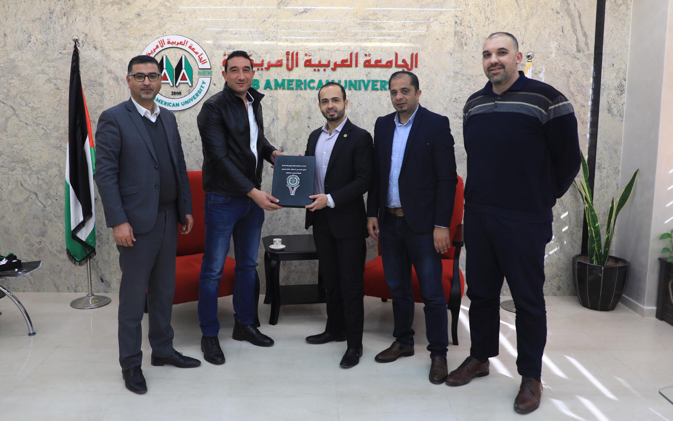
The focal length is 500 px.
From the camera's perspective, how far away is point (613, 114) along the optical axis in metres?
4.57

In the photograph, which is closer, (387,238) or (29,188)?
(387,238)

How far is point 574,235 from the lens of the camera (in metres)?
4.71

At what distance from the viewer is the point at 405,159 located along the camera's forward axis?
9.84 ft

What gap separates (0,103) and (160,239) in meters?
2.78

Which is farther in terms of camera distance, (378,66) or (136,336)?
(378,66)

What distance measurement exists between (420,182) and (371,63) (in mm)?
1919

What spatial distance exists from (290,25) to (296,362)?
2898 millimetres

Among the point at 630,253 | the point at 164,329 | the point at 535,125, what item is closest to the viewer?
the point at 535,125

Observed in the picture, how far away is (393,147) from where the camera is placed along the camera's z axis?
10.2ft

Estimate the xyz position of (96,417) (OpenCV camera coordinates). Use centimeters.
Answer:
(-125, 108, 261)

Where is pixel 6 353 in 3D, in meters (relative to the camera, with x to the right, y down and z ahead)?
(-2.22, 0.96, 3.38)

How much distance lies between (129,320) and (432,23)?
347 cm

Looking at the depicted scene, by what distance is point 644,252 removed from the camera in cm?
423

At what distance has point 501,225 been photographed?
8.84 ft

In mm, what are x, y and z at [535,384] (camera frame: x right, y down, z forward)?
(1102, 967, 2787)

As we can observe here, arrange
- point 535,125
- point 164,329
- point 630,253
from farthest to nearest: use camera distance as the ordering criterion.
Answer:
point 630,253, point 164,329, point 535,125

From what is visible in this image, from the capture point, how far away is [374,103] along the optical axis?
4.55 meters

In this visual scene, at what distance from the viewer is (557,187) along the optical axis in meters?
2.74

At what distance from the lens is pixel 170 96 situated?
4.52 m

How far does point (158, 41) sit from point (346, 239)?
267cm

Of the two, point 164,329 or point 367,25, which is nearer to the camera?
point 164,329

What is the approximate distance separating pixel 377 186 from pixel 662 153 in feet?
8.44
